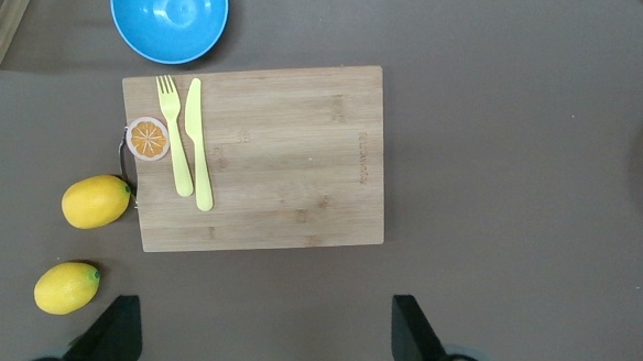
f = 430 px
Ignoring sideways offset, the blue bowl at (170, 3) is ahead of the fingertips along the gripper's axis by 37.6 cm.
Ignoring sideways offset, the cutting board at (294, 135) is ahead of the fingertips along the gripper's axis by 39.1 cm.
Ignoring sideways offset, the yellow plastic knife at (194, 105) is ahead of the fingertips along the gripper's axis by 38.5 cm.
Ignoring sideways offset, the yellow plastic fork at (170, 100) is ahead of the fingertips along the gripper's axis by 38.3 cm.
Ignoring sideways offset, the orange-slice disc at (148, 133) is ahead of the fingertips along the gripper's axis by 39.0 cm.
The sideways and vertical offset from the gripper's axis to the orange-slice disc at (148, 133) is 17.9 cm to the left and 4.1 cm up.
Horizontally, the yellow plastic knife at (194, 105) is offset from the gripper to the left.
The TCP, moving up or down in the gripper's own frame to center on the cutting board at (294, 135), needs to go 3.8 cm up.
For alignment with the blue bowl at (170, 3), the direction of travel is left.
